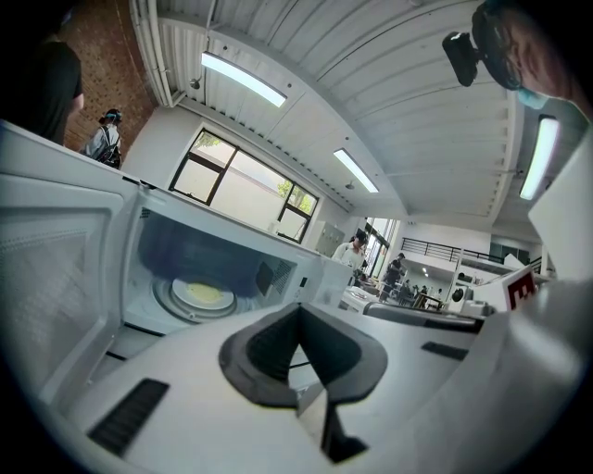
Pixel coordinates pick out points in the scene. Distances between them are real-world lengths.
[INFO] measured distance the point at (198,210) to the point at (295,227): 3.36 m
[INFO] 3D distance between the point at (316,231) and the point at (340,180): 1.38 m
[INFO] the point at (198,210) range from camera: 0.15 m
